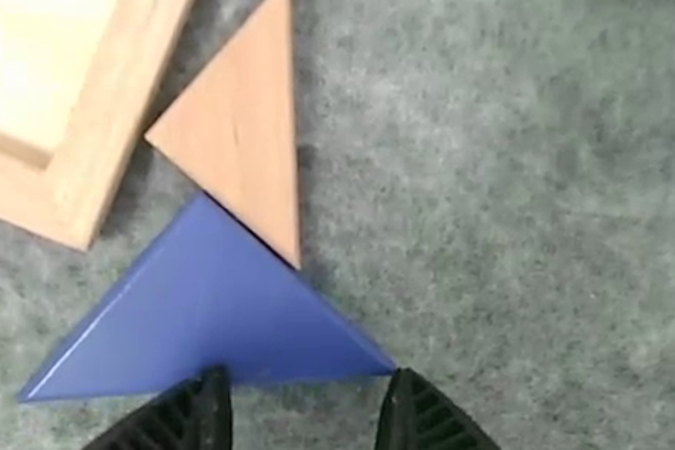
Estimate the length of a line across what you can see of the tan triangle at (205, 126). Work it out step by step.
Physical size ≈ 2.3 cm
Endpoints: (149, 128), (293, 123)
Size in the image = √((293 − 149)² + (128 − 123)²) = 144 px
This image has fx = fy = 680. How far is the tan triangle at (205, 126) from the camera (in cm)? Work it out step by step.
Distance from the camera = focal length × physical size ÷ size in the image = 680 × 2.3 ÷ 144 = 10.9 cm
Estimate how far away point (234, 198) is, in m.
0.113
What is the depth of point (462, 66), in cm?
12.4
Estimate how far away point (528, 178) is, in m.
0.128
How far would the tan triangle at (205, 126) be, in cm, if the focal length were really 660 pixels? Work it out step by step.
Distance from the camera = focal length × physical size ÷ size in the image = 660 × 2.3 ÷ 144 = 10.5 cm
